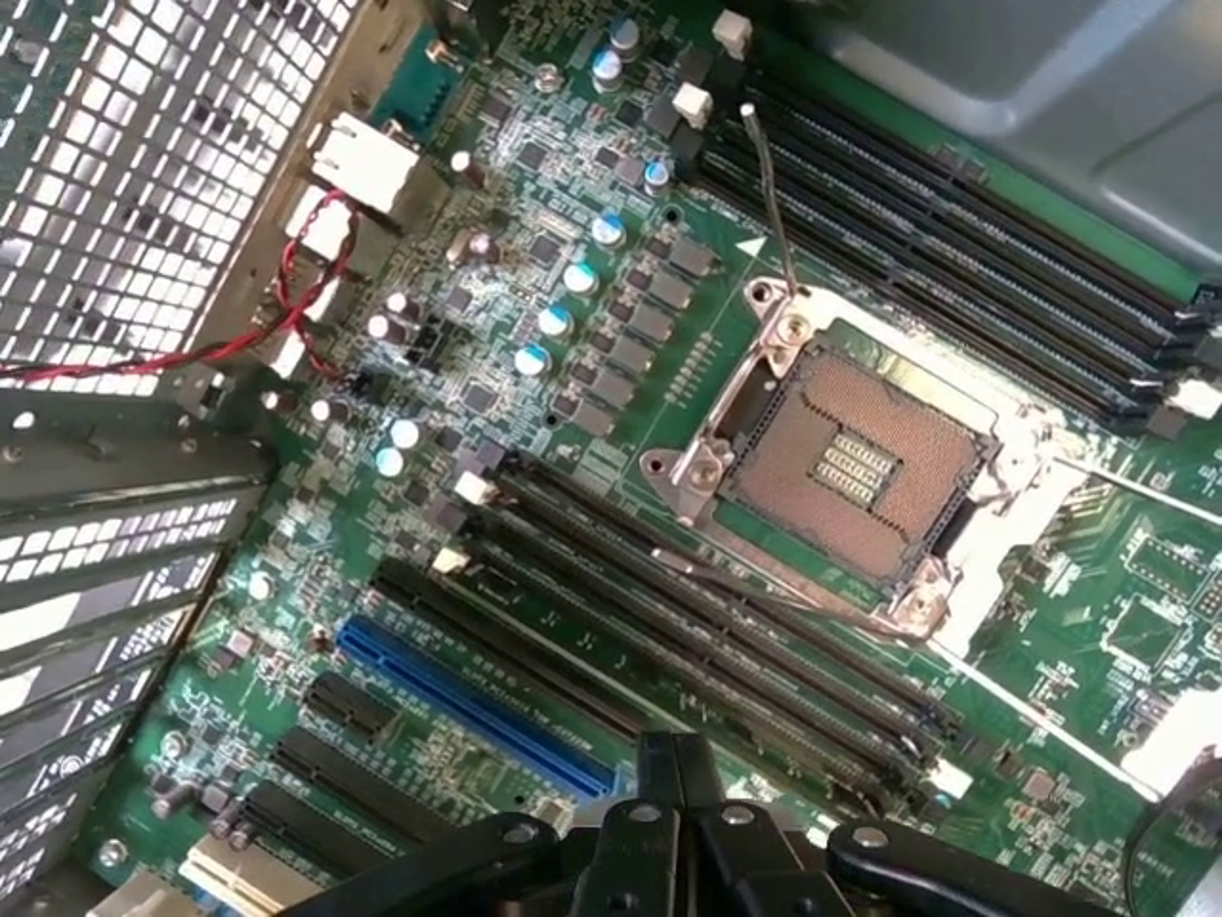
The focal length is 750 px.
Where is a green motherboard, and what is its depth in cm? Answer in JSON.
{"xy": [1100, 631], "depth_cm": 20.8}
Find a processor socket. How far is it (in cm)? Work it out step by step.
Position in the image: (850, 463)
Opposite edges: (763, 413), (948, 521)
Size in the image = √((948 - 763)² + (521 - 413)²) = 214 px
True size ≈ 5.9 cm
Distance from the camera = focal length · true size / size in the image = 750 · 5.9 / 214 = 20.7 cm
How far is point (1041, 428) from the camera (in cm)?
20.4
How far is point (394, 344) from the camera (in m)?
0.220
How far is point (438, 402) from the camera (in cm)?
22.0
